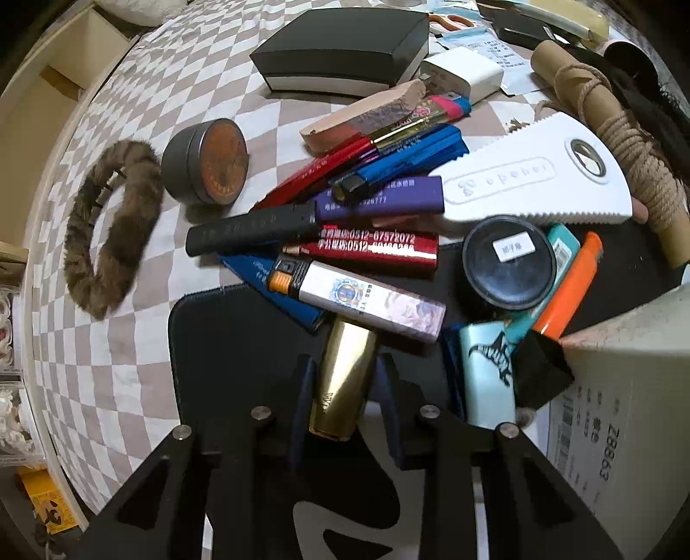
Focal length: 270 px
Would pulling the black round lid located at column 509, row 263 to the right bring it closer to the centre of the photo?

no

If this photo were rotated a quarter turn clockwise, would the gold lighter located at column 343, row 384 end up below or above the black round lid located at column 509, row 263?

above

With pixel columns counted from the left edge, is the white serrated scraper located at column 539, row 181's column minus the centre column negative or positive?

positive

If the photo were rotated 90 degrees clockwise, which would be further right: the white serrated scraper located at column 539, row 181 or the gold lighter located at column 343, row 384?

the white serrated scraper

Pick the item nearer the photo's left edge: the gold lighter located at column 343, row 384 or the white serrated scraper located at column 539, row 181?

the gold lighter

